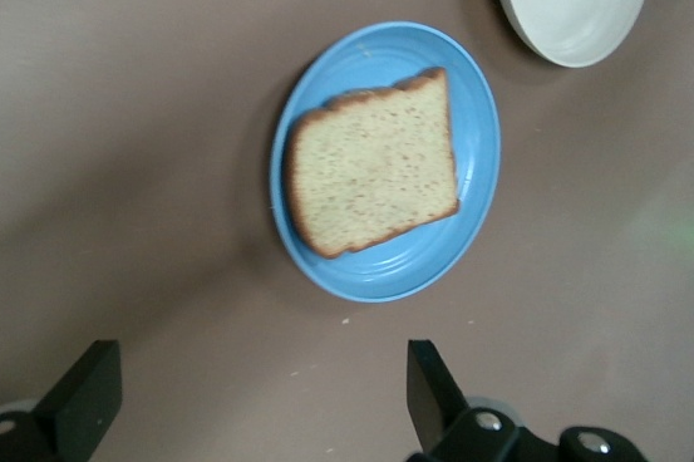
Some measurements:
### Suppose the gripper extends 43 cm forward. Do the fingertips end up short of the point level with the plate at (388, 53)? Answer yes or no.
no

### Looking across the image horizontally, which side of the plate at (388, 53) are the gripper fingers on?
left

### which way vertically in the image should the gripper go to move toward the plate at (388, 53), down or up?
up

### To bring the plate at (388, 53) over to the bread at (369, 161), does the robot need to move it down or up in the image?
down

